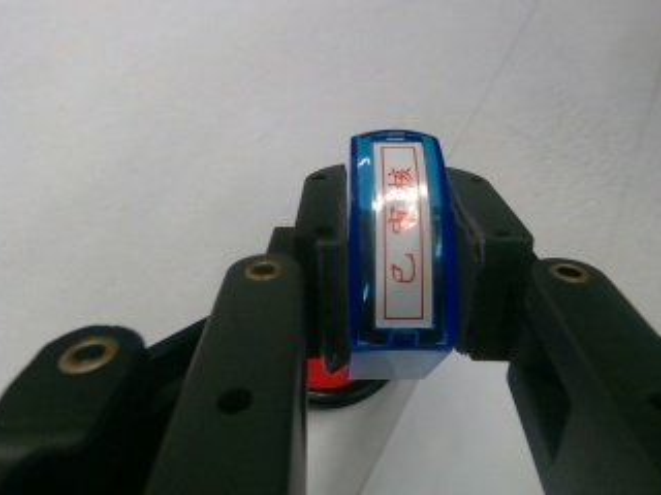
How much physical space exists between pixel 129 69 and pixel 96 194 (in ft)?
0.271

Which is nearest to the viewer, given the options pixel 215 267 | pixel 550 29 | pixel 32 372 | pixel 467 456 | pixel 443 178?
pixel 32 372

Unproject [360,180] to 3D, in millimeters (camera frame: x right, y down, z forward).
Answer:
(7, -15, 102)

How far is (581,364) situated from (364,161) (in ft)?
0.209

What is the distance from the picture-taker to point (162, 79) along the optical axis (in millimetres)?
245

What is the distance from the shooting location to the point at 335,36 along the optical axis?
0.272 meters

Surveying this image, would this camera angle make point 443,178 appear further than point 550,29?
No

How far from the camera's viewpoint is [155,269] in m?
0.193

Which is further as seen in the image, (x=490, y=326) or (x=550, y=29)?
(x=550, y=29)

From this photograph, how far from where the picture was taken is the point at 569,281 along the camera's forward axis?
0.243 feet

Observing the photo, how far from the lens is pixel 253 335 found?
65mm

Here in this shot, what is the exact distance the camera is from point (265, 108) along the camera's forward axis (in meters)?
0.240

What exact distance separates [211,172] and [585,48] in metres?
0.253

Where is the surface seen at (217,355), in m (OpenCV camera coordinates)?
(-0.015, 0.015, 0.061)

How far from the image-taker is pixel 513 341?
0.087 metres

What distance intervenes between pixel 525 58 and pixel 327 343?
26.0cm

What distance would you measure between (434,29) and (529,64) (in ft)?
0.210

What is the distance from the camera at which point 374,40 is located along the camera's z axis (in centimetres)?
27.2

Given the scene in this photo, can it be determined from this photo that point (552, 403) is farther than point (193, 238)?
No

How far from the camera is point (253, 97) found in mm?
243

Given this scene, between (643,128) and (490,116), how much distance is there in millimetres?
95

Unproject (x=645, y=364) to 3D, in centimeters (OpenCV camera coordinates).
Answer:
(4.2, 1.5, 5.6)

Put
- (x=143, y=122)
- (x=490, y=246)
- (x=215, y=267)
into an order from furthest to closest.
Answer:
1. (x=143, y=122)
2. (x=215, y=267)
3. (x=490, y=246)
